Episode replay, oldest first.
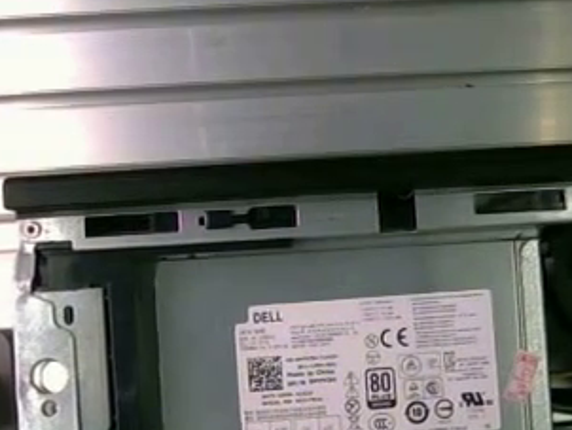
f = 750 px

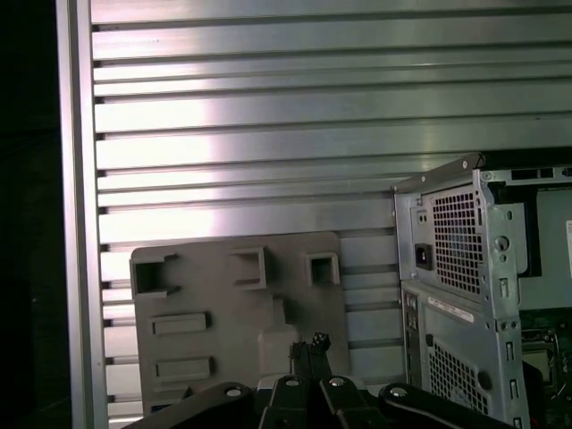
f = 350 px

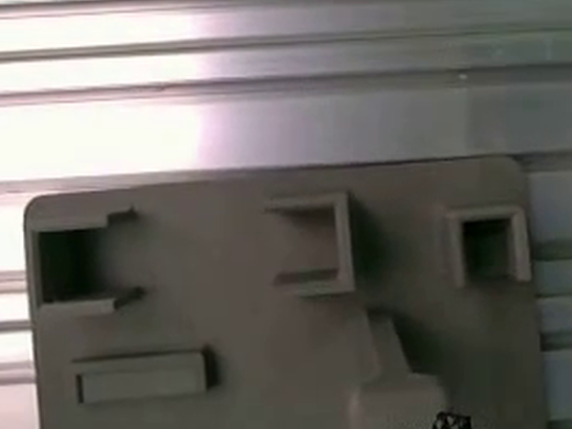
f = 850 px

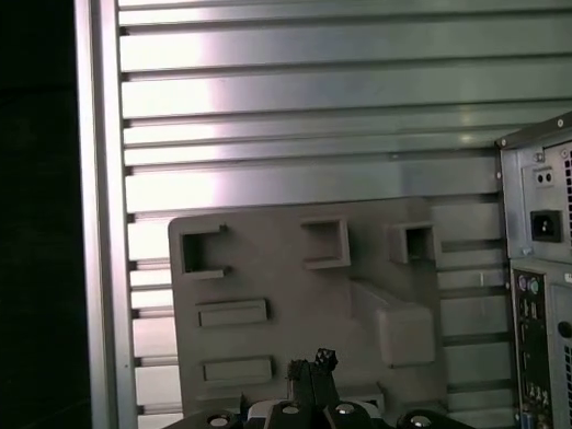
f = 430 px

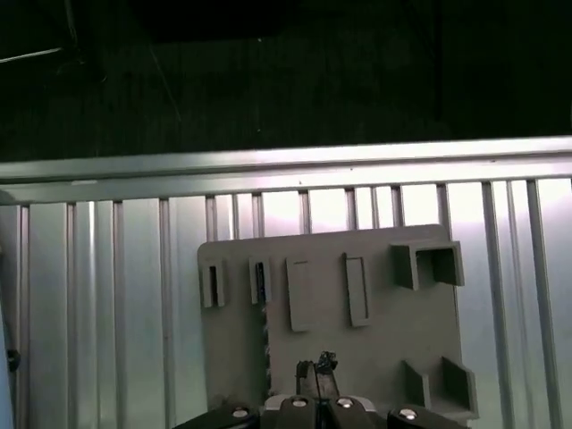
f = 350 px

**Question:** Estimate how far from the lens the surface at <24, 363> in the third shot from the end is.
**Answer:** 391 millimetres

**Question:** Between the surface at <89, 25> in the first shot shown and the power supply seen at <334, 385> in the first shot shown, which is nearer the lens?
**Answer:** the power supply seen at <334, 385> in the first shot shown

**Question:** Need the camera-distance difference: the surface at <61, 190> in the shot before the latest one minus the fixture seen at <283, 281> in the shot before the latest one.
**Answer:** 819 millimetres

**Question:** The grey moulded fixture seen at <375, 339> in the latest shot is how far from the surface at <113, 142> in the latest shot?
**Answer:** 1110 millimetres

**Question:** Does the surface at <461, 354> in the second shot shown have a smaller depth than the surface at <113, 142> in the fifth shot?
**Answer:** yes

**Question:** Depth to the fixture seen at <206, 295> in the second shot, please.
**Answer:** 368 millimetres

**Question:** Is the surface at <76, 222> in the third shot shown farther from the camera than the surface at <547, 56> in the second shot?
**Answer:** no

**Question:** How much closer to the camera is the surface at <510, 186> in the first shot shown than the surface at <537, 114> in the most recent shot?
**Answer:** 930 millimetres

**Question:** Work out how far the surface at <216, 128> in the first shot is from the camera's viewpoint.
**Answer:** 390 millimetres

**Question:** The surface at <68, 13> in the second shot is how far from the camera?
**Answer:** 384 millimetres

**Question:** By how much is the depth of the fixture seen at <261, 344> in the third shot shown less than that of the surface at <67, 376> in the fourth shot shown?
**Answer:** 793 millimetres

